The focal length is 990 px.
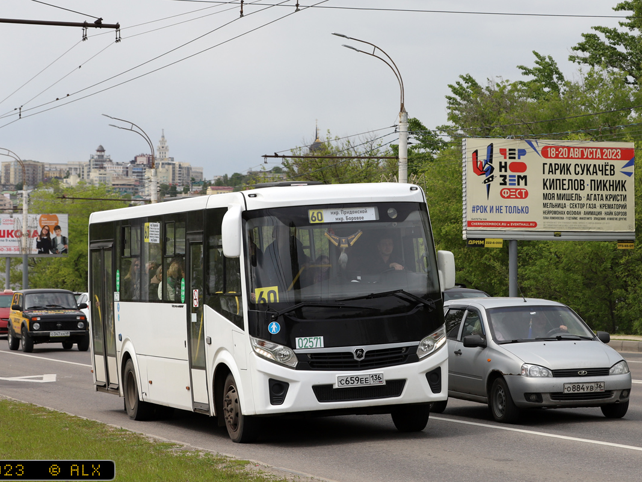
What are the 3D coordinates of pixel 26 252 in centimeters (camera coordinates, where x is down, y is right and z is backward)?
(73, -1938, -6538)

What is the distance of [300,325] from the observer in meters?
10.1

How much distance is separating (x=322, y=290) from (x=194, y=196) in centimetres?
270

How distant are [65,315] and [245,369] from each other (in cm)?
2099

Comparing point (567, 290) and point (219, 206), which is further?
point (567, 290)

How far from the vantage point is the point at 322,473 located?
8.69 metres

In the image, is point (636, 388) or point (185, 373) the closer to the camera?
point (185, 373)

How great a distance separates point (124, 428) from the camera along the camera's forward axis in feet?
38.2

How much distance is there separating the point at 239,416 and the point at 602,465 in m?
3.80

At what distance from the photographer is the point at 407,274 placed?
10590mm

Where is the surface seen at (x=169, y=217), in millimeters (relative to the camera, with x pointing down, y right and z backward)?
(-298, -1891, -12432)

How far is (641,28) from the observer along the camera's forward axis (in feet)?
204

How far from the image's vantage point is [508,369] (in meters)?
11.9

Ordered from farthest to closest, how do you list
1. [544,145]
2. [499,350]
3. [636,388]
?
[544,145] > [636,388] > [499,350]

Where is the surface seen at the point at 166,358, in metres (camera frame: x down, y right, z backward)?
(1.47, -1.94, -12.44)

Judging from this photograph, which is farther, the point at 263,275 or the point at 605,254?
the point at 605,254

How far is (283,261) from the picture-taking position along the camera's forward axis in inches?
407

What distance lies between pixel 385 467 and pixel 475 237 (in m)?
26.2

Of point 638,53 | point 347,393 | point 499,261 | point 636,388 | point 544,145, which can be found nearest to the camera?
point 347,393

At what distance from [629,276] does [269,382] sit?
102 feet

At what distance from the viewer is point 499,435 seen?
429 inches

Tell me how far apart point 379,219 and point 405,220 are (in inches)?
12.3

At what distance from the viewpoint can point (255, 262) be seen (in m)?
10.4
